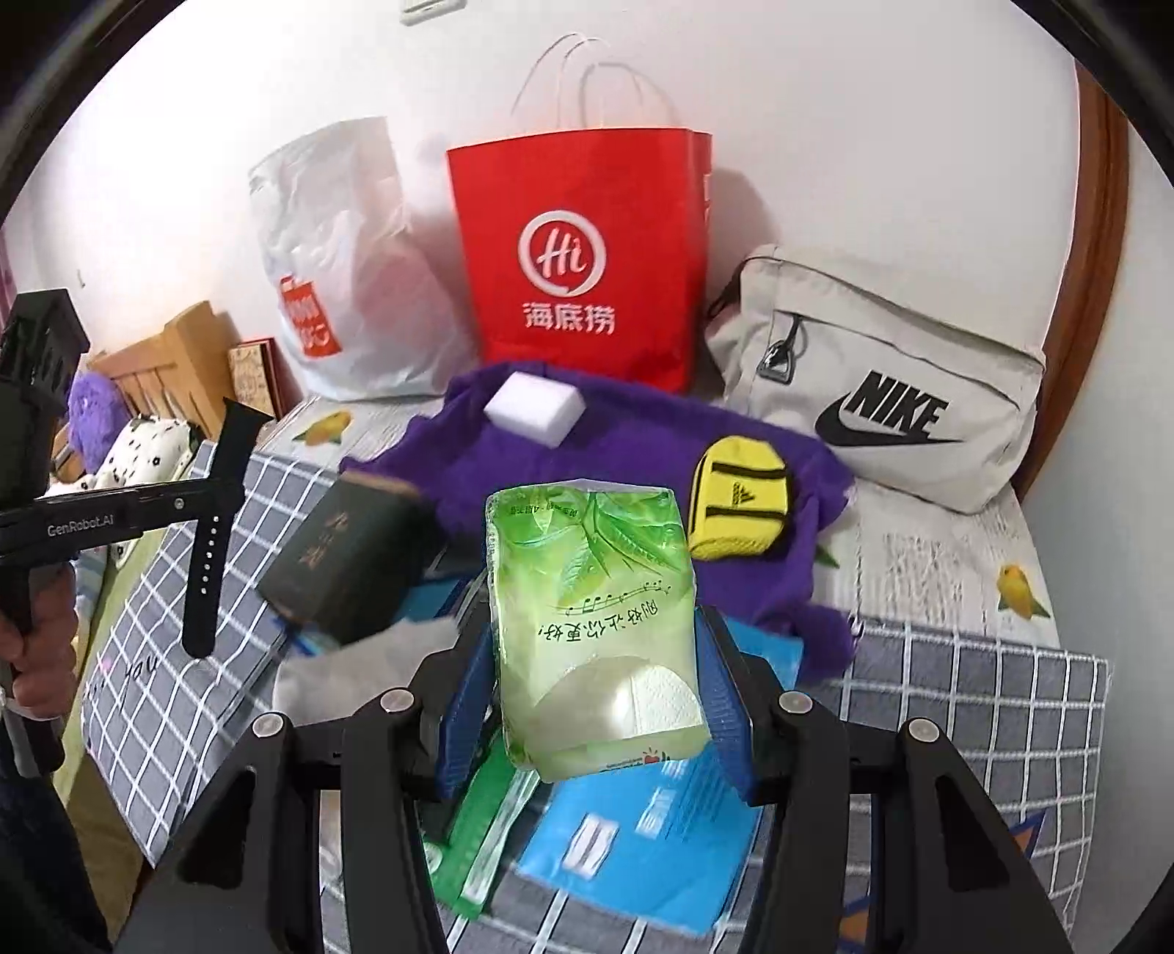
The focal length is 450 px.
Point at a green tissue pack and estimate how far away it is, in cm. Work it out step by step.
Pixel: (593, 591)
Endpoints: (495, 637), (692, 619)
Size in pixels = √((692 − 495)² + (637 − 619)²) = 198 px
True size ≈ 4.9 cm
Distance from the camera = focal length × true size ÷ size in pixels = 450 × 4.9 ÷ 198 = 11.1 cm
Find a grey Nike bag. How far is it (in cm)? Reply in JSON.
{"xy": [850, 352], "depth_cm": 32.0}
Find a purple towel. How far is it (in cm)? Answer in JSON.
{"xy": [633, 432], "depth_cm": 41.1}
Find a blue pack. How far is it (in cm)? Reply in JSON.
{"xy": [654, 842], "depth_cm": 14.2}
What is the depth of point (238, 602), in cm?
29.0
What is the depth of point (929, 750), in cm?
5.5
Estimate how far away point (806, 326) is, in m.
0.337
